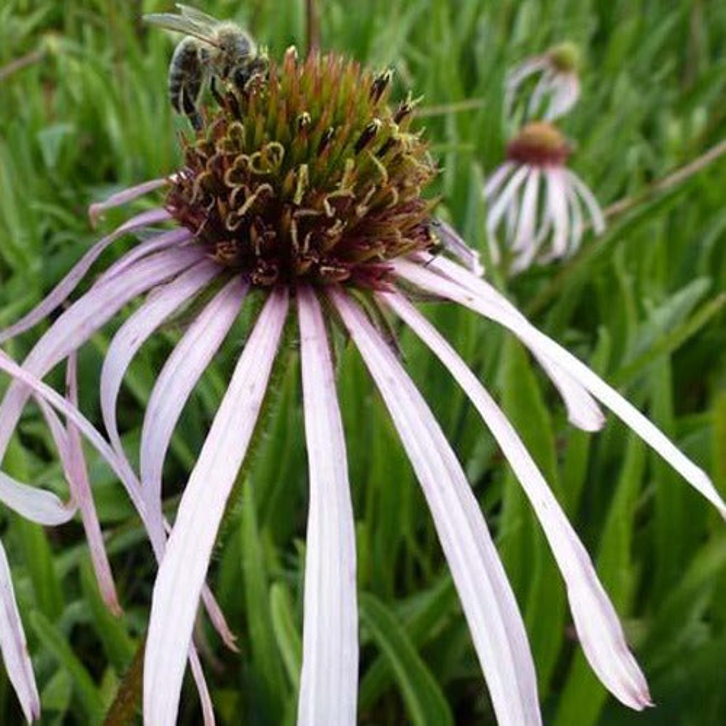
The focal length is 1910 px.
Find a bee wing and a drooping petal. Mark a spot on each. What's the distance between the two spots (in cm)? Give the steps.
Bee wing: at (182, 26), depth ≈ 24.8 cm
Drooping petal: at (552, 523), depth ≈ 21.4 cm
Gap across the image ≈ 7.6 cm
Depth gap = 24.8 - 21.4 = 3.4 cm
Distance = √(gap across the image² + depth gap²) = √(7.6² + 3.4²) = 8.3 cm
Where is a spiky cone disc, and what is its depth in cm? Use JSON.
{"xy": [307, 177], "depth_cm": 24.8}
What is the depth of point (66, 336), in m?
0.226
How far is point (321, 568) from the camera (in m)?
0.201
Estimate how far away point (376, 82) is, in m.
0.268
